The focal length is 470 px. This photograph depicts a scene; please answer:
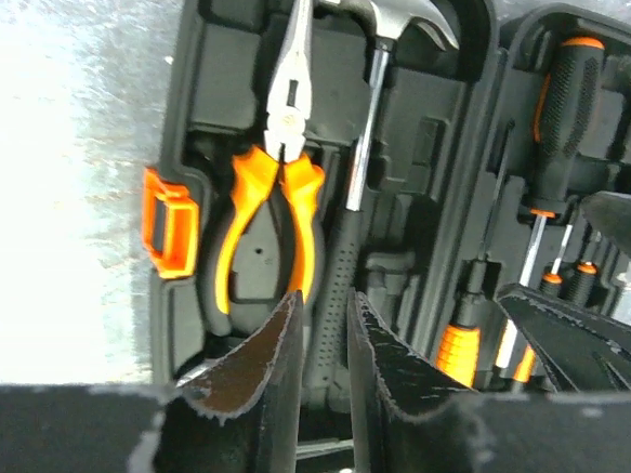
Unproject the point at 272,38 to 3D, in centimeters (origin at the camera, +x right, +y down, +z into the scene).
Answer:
(-1.8, -8.3, 20.0)

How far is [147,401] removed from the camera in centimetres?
3.4

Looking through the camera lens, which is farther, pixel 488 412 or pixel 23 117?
pixel 23 117

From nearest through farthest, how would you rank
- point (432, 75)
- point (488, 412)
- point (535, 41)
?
point (488, 412) < point (432, 75) < point (535, 41)

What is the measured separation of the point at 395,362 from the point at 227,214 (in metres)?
0.133

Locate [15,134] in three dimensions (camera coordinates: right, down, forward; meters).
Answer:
(-0.125, -0.042, 0.200)

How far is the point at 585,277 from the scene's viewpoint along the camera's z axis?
12.02 inches

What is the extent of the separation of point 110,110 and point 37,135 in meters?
0.032

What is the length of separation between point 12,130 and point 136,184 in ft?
0.172

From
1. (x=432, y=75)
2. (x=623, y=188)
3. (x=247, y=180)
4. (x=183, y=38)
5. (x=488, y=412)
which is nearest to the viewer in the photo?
(x=488, y=412)

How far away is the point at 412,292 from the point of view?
0.259m

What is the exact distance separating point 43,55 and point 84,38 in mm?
18

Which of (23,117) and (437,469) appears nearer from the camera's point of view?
(437,469)

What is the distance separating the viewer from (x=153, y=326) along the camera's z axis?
211mm

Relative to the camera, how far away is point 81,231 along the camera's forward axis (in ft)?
0.721

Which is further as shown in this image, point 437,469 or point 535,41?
point 535,41

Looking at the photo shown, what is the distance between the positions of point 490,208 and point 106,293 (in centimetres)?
20.8

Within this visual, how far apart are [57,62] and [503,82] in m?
0.202

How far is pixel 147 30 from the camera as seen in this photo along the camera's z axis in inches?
8.02

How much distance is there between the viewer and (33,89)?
0.646 ft

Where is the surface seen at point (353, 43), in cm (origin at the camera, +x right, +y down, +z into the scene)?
(1.7, -8.4, 20.6)

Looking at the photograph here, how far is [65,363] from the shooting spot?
236 millimetres

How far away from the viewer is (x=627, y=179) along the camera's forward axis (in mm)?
303
